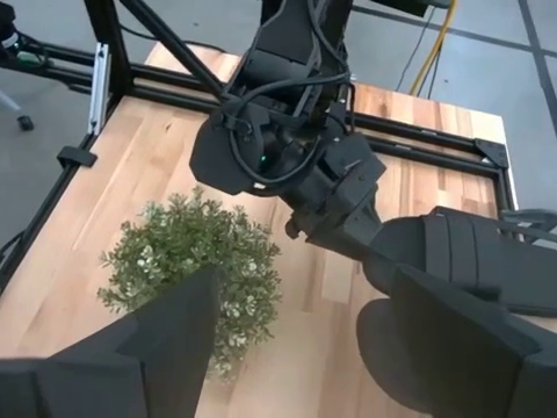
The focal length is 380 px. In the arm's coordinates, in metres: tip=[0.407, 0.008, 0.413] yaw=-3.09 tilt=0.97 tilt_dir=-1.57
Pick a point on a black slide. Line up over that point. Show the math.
Black slide: at (451, 243)
Going straight down, the gripper lands: below the picture
Offset right in the picture ≈ 0.192 m
Offset up in the picture ≈ 0.147 m
Picture right, in the arm's axes = (cos(yaw), sin(yaw)) = (cos(-3.09), sin(-3.09)) = (-0.999, -0.052)
Picture up, in the arm's axes = (-sin(yaw), cos(yaw)) = (0.052, -0.999)
Move = offset right × picture right + offset up × picture up = 0.192 × (-0.999, -0.052) + 0.147 × (0.052, -0.999) = (-0.184, -0.157) m
Target = tip + move = (0.407, 0.008) + (-0.184, -0.157) = (0.223, -0.149) m
Distance to move = √((-0.184)² + (-0.157)²) = 0.242 m
Lined up already (within 0.02 m)? 0.242 ≥ 0.02, so no
